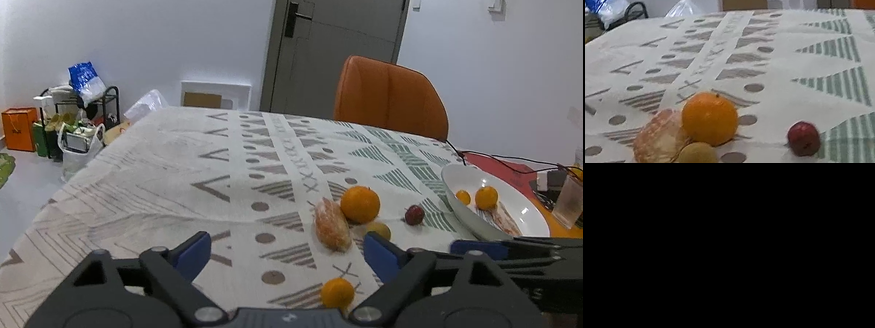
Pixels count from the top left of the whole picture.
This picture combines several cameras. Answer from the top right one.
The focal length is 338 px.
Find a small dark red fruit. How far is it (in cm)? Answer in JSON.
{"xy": [803, 138], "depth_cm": 22.2}
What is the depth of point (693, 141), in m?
0.257
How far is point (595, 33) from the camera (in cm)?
202.2
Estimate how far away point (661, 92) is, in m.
0.330
